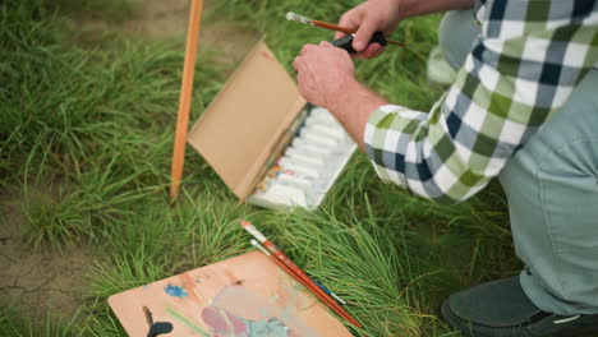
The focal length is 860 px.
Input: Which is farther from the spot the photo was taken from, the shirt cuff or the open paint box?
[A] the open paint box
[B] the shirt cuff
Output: A
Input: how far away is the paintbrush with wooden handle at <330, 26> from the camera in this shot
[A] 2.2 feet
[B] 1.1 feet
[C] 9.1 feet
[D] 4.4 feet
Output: D
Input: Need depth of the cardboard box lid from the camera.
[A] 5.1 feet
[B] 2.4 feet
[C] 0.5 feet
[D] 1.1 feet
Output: A
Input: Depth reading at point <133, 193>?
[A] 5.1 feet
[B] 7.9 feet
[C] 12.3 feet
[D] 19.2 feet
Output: A
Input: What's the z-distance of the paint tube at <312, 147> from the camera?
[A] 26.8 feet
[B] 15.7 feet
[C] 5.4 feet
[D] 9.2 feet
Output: C
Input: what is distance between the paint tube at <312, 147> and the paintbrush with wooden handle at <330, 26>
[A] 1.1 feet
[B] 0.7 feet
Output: A
